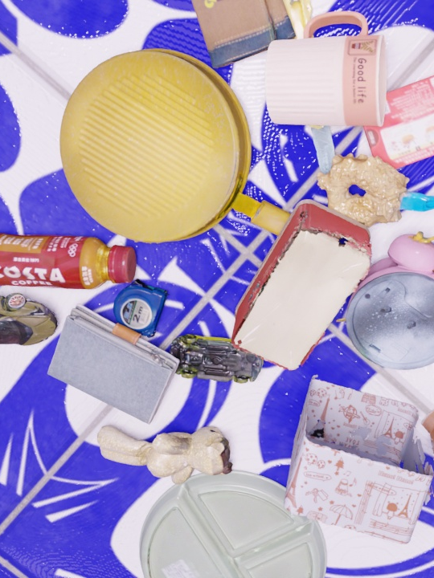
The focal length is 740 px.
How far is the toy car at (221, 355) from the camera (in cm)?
81.7
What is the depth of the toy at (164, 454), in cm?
83.9
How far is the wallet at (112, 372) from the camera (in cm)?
82.0
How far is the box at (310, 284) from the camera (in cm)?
74.6
